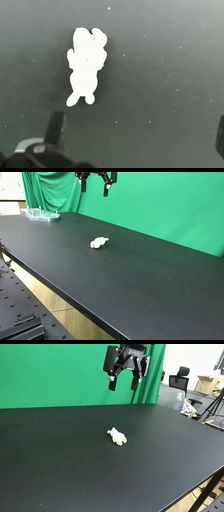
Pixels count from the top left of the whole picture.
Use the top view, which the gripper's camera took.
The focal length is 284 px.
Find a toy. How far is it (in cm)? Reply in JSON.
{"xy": [85, 66], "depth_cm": 33.5}
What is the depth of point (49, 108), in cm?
38.9
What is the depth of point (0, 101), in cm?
38.5
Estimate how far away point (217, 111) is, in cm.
39.1
